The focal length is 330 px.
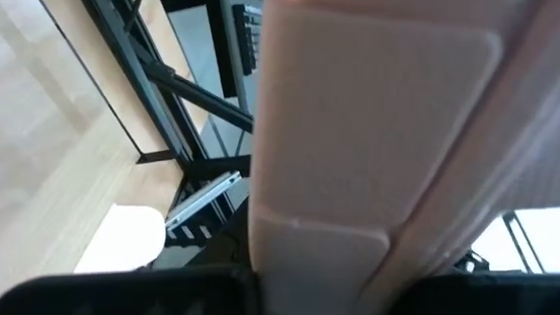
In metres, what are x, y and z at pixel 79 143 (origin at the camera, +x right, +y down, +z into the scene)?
(-0.115, -0.008, 0.183)

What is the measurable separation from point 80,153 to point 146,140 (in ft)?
0.958

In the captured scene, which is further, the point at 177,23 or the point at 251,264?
the point at 177,23

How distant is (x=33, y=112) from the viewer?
15.8 centimetres

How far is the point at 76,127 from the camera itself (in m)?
0.182

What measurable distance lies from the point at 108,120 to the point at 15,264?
0.314 feet

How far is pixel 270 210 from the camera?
56 mm

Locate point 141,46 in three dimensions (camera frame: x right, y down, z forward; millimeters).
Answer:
(-190, -153, 440)

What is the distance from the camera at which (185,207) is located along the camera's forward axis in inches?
21.45

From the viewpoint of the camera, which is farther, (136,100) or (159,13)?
(159,13)

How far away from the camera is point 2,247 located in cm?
14.0

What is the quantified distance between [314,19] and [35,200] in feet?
0.568

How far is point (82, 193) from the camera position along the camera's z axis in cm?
18.3

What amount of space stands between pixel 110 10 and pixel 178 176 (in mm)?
268

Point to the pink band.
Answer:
(352, 169)

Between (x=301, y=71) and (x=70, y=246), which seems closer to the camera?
(x=301, y=71)

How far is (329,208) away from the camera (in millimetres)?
55

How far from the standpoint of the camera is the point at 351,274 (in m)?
0.061
